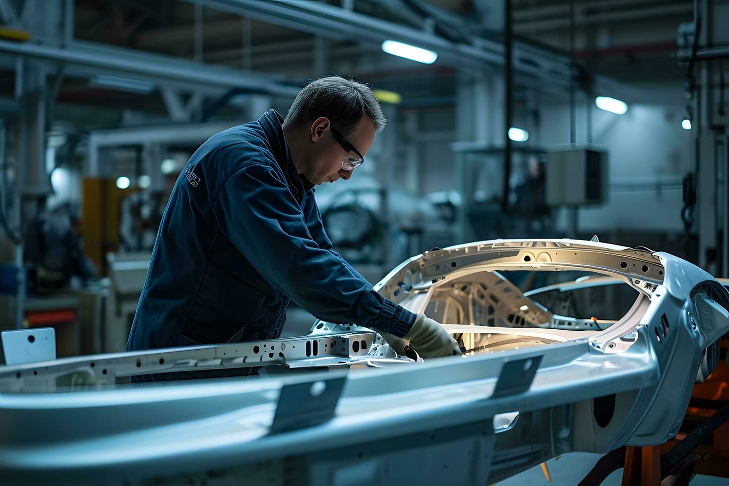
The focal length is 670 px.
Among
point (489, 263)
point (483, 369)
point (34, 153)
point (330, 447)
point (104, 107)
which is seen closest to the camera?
point (330, 447)

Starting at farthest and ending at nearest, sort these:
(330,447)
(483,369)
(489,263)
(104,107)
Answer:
(104,107), (489,263), (483,369), (330,447)

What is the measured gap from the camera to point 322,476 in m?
1.30

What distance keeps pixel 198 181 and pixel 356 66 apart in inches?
487

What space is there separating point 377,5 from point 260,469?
249 inches

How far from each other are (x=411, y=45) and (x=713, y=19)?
2706mm

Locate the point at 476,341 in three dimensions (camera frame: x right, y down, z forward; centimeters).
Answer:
(45, 39, 269)

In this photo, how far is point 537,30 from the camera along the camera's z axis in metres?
11.1

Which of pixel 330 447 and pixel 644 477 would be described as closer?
pixel 330 447

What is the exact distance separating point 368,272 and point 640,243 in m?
3.37

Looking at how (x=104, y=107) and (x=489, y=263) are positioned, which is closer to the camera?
(x=489, y=263)

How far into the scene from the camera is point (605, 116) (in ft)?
38.2

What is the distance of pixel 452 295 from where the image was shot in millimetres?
2965

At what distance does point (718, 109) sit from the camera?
488 cm

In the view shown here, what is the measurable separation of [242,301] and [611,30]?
10.4m

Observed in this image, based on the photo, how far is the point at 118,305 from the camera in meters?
6.02

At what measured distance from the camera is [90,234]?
7520 millimetres

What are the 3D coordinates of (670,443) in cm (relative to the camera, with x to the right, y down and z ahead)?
(136, 89, 300)

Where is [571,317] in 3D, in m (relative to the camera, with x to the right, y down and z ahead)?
(1.02, 0.37, 3.32)

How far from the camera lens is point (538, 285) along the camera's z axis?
651cm

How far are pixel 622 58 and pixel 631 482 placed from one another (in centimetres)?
987

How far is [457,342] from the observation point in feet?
8.80

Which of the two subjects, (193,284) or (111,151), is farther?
(111,151)
